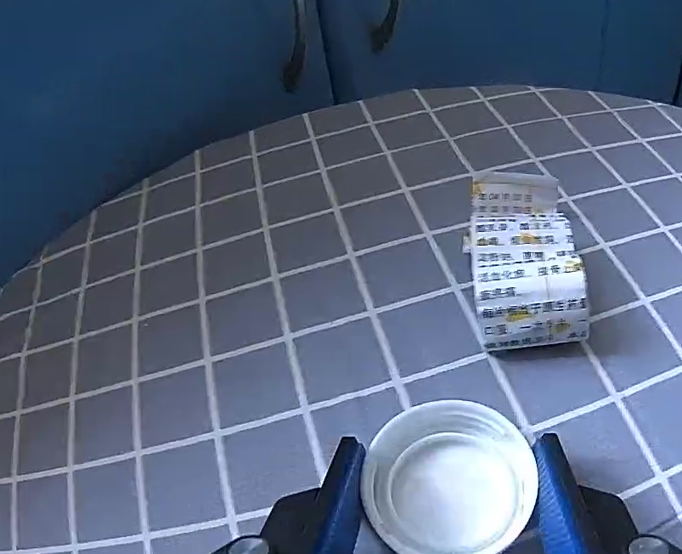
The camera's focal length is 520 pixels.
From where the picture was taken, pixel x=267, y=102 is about eleven inches away.
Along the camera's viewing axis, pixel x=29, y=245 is nine inches out.
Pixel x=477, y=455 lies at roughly five inches from the camera.
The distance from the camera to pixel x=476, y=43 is fourteen inches.
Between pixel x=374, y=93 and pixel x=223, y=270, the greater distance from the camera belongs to pixel x=374, y=93.
